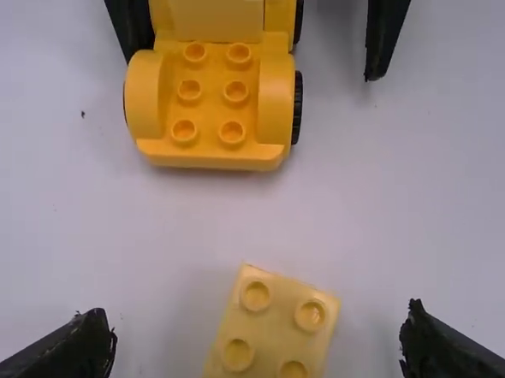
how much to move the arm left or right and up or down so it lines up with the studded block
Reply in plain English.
The sideways and vertical offset from the gripper's axis to the studded block is 0.6 cm right and 0.2 cm down.
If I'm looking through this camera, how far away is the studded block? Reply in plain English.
The camera sees the studded block at a depth of 9.5 cm.
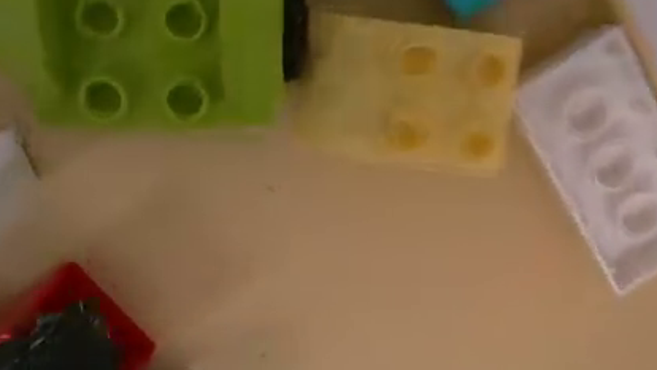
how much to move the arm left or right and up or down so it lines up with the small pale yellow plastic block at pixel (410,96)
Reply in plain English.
The sideways and vertical offset from the gripper's axis to the small pale yellow plastic block at pixel (410,96) is 0.0 cm right and 1.7 cm up.
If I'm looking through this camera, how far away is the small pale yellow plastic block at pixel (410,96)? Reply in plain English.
The camera sees the small pale yellow plastic block at pixel (410,96) at a depth of 13.5 cm.
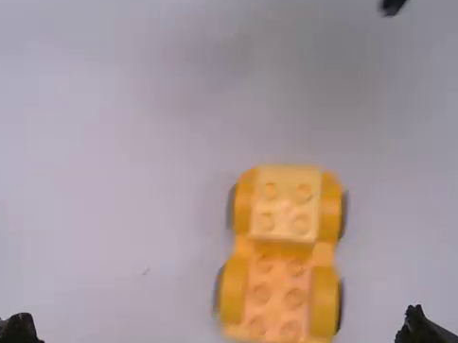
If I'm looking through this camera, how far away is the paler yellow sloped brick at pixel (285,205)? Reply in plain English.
The camera sees the paler yellow sloped brick at pixel (285,205) at a depth of 18.5 cm.
